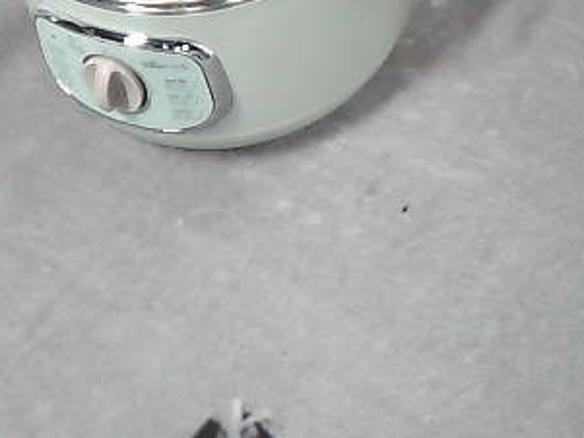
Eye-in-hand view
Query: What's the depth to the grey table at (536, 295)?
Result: 19.4 inches.
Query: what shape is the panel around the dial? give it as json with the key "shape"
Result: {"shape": "rounded rectangle"}
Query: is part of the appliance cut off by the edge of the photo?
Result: yes, its top is out of frame.
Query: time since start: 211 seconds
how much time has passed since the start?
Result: 211 seconds
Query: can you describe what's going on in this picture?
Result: a pale green pot-like appliance with a control knob and shiny silver trim sits on a mottled grey surface, partly cut off at the top. the tips of a gripper poke in at the bottom edge. the rest of the surface is mostly empty, apart from a tiny dark speck.
